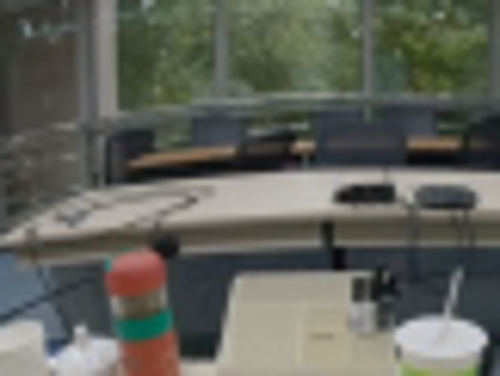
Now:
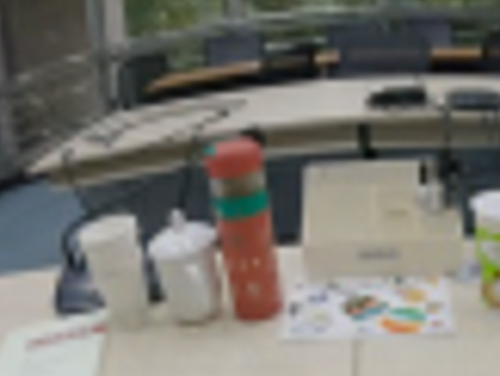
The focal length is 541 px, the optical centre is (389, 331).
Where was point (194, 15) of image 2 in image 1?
[188, 91]
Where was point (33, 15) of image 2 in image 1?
[26, 76]
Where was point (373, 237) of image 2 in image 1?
[297, 361]
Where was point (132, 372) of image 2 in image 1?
out of view
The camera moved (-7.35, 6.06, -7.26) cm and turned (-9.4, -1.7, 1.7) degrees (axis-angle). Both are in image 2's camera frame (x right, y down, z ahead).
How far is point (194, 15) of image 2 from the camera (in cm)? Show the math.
Match in image 1: (188, 91)
Lens distortion: too large to triangulate
Depth: about 424.1 cm
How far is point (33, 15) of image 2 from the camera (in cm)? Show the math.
Match in image 1: (26, 76)
Lens distortion: too large to triangulate
Depth: about 368.2 cm
